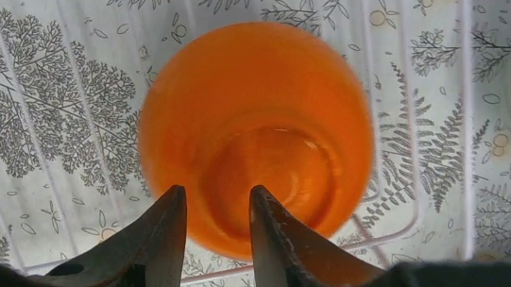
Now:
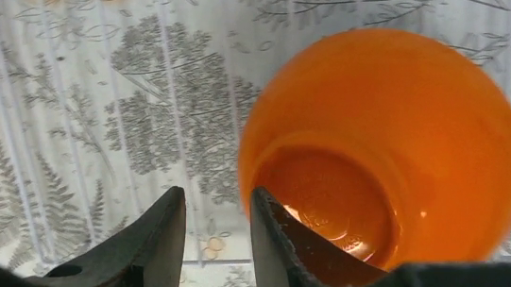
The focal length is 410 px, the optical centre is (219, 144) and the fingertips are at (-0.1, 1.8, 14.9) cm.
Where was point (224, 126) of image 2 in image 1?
[96, 114]
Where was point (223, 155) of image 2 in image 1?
[101, 143]
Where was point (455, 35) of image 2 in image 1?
[293, 0]
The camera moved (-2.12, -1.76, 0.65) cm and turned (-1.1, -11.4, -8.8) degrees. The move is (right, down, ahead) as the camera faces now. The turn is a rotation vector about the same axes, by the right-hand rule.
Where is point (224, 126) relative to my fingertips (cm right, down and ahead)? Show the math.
In image 1: (96, 114)
Lens distortion: small
Corrected for the turn = (96, 114) rotated by (1.1, 11.4, 8.8) degrees = (187, 96)
Disparity in x = 187 - 224 = -37 px
Pixels from centre = 187 - 219 = -32 px
Depth = (focal length · move right - pixels from centre · move ahead) / disparity = (410 · (-2.12) - (-32) · 0.65) / (-37) = (-869.2 - (-20.8)) / (-37) = -848.4 / (-37) = 22.9 cm
Right of the camera = (x - centre x) · depth / focal length = (224 - 219) · 22.9 / 410 = 0.3 cm
Down from the camera = (y - centre y) · depth / focal length = (126 - 144) · 22.9 / 410 = -1.0 cm
From the fingertips = (right, down, depth) - fingertips = (0.3, -1.0, 22.9) - (-0.1, 1.8, 14.9) = (0.4, -2.8, 8.0) cm
Between the fingers? no
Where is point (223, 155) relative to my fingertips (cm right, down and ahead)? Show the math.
In image 1: (101, 143)
Lens distortion: small
Corrected for the turn = (101, 143) rotated by (1.1, 11.4, 8.8) degrees = (187, 124)
Disparity in x = 187 - 223 = -36 px
Pixels from centre = 187 - 219 = -32 px
Depth = (focal length · move right - pixels from centre · move ahead) / disparity = (410 · (-2.12) - (-32) · 0.65) / (-36) = (-869.2 - (-20.8)) / (-36) = -848.4 / (-36) = 23.6 cm
Right of the camera = (x - centre x) · depth / focal length = (223 - 219) · 23.6 / 410 = 0.2 cm
Down from the camera = (y - centre y) · depth / focal length = (155 - 144) · 23.6 / 410 = 0.6 cm
From the fingertips = (right, down, depth) - fingertips = (0.2, 0.6, 23.6) - (-0.1, 1.8, 14.9) = (0.3, -1.2, 8.7) cm
Between the fingers? no
